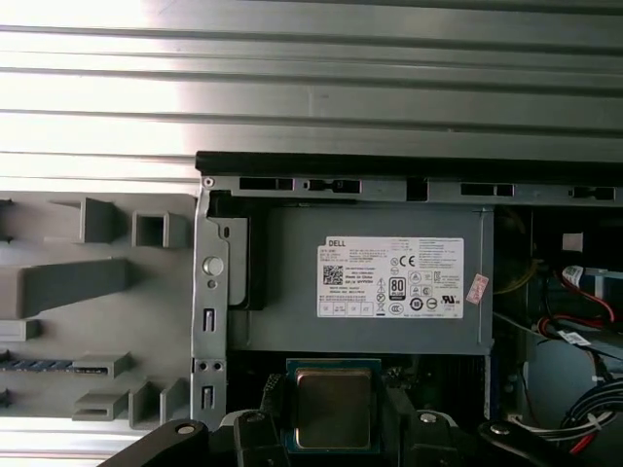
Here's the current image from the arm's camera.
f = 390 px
Query: What depth does the camera see the power supply near <370, 291> at?
Result: 20.4 cm.
Query: which one closer to camera, the cpu near <335, 409> or the small red-and-white sticker near <476, 289>?
Result: The cpu.
Query: Work out which of the white label near <391, 277> and the spot at pixel <242, 76> is closer to the camera.
Result: The white label near <391, 277>.
Query: Straight-line distance, the white label near <391, 277> to the power supply near <370, 291>?
Result: 1.3 cm.
Query: Estimate, in the real 3D scene, the distance from the cpu near <335, 409> to the small red-and-white sticker near <476, 289>.
Result: 10.4 cm.
